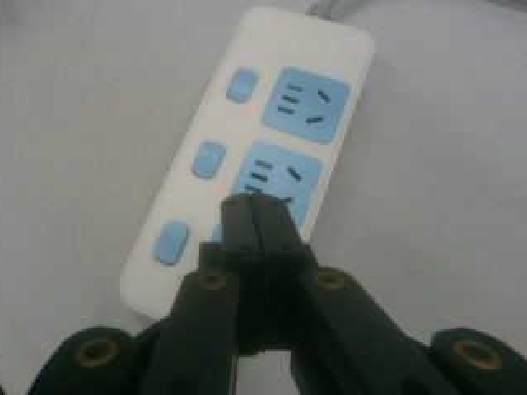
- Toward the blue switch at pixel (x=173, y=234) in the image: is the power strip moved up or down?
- Down.
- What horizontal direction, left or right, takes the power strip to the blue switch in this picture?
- Left.
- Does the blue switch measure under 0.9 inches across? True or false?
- True.
